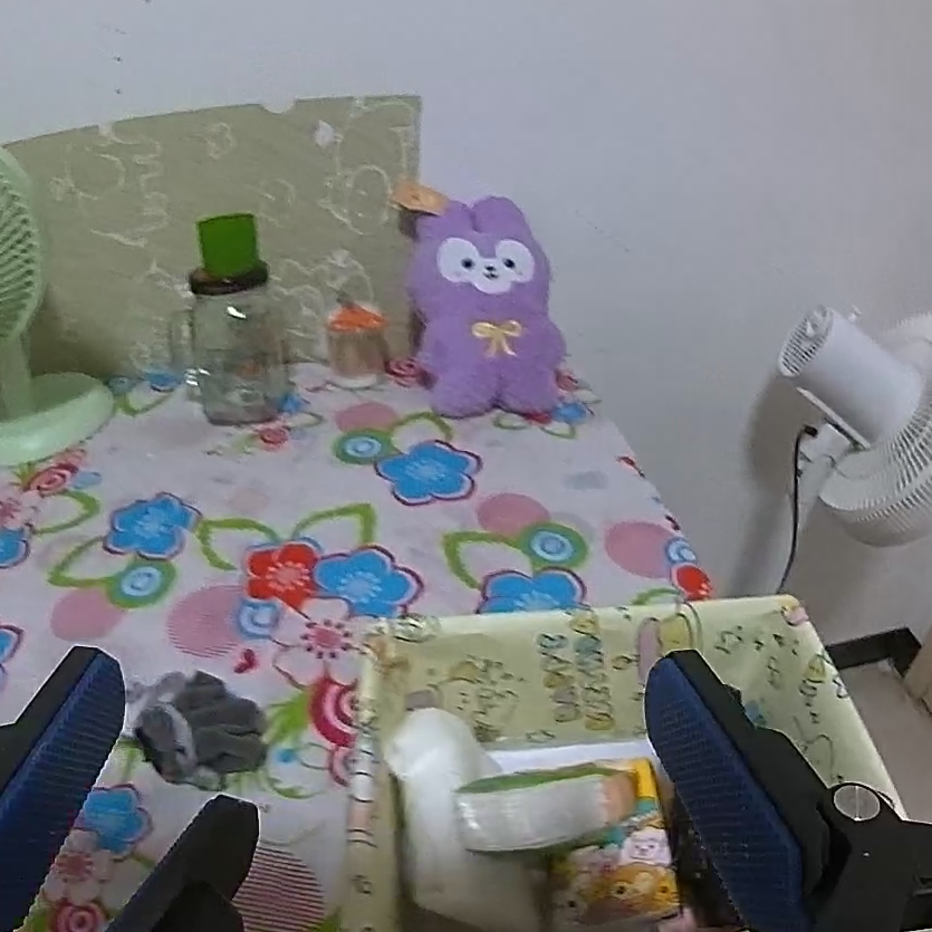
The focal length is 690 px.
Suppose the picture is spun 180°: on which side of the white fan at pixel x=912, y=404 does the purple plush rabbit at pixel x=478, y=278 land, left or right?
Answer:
right
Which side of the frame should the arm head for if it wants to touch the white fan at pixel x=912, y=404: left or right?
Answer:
right
